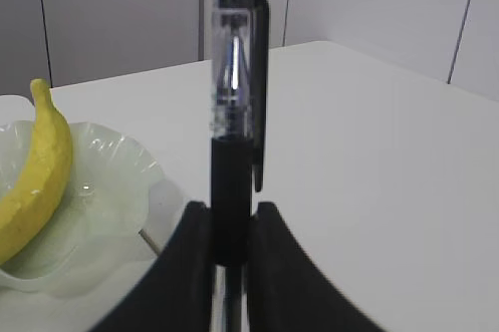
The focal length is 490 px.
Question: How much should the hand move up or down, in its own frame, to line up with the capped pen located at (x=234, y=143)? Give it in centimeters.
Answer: Roughly 2.4 cm up.

